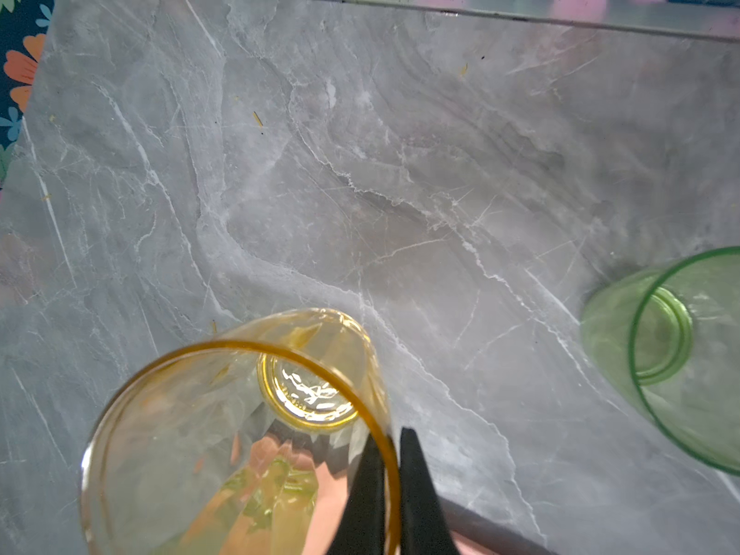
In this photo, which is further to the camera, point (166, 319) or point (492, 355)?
point (166, 319)

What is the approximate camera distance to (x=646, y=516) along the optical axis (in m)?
0.19

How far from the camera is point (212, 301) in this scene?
29.4 centimetres

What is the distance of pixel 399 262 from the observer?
0.25 metres

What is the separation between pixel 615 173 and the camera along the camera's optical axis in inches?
8.09

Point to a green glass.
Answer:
(718,360)

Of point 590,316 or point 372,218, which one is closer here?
point 590,316

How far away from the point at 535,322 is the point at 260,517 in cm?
19.3

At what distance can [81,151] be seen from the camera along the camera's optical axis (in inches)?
13.72

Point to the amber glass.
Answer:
(232, 432)

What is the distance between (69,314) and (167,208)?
15.1 centimetres

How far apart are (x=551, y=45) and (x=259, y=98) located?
24.8 cm

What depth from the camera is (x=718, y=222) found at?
18.8cm

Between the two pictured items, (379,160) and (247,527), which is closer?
(247,527)

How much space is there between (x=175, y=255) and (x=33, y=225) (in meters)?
0.19

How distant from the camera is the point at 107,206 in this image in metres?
0.33

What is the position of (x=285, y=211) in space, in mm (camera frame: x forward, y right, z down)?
(277, -72, -55)

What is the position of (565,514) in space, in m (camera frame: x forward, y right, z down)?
(0.206, 0.132, 0.150)

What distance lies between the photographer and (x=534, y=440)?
0.21m
